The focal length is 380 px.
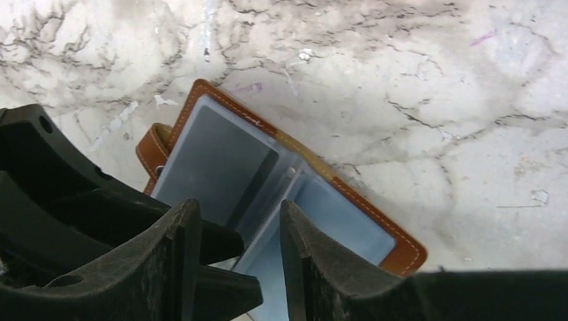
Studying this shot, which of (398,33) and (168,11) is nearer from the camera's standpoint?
(398,33)

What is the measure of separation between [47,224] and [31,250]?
0.014m

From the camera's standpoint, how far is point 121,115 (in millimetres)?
253

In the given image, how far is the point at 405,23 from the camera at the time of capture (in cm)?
18.7

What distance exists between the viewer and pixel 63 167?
0.472 feet

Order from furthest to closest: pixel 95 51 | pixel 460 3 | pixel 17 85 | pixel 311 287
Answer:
1. pixel 17 85
2. pixel 95 51
3. pixel 460 3
4. pixel 311 287

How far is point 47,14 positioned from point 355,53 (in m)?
0.224

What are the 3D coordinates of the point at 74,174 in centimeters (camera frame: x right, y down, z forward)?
(-8.5, 0.6, 14.6)

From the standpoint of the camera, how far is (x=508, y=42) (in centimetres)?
17.5

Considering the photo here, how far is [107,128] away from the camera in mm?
260

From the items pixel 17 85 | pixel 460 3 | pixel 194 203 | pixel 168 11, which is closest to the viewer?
pixel 194 203

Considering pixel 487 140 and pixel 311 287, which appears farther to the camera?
pixel 487 140

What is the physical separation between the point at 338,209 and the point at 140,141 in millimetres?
140

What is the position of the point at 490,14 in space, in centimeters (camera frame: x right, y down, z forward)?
(9.2, -6.5, 17.6)

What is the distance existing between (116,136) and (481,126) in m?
0.222

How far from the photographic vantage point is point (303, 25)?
0.203 m

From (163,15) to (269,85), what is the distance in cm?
8.3

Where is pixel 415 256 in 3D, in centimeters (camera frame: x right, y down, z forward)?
(6.8, 5.0, 20.2)

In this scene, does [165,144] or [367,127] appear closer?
[367,127]

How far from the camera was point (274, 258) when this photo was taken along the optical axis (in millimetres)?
227

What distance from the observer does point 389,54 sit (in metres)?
0.192

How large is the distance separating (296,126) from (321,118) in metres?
0.015

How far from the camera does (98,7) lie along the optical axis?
245mm
